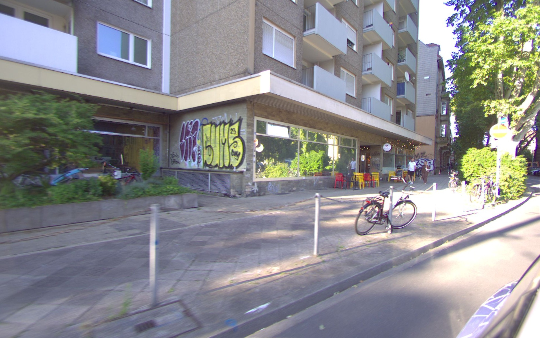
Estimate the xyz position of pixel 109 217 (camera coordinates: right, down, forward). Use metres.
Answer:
(-3.49, 1.10, 6.21)

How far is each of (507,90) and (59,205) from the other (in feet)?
99.9

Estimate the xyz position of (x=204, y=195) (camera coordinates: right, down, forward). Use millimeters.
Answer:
(-2308, 1055, 10420)

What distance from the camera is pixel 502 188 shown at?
12707mm

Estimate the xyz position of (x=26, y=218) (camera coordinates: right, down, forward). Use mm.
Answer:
(-4450, 940, 5171)

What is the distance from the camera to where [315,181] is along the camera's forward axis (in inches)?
552

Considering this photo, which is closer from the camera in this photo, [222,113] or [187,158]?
[222,113]

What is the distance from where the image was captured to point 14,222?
503cm

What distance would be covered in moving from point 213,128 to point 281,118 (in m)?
2.89

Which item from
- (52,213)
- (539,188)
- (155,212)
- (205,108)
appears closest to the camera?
(52,213)

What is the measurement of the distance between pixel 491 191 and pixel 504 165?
461 cm

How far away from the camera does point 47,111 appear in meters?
5.82

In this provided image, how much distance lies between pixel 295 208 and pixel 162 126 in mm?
8654

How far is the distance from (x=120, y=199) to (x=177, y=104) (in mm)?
7134

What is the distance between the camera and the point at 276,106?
11.6 metres

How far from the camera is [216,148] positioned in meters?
11.4

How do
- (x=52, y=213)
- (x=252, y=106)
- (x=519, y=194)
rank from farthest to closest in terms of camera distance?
(x=519, y=194), (x=252, y=106), (x=52, y=213)

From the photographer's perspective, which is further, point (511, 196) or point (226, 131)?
point (511, 196)

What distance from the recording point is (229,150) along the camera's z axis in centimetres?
1083

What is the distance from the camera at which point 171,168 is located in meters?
12.9

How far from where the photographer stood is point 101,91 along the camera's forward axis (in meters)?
10.3

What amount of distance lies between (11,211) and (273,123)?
8.61 metres

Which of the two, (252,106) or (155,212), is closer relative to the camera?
(155,212)
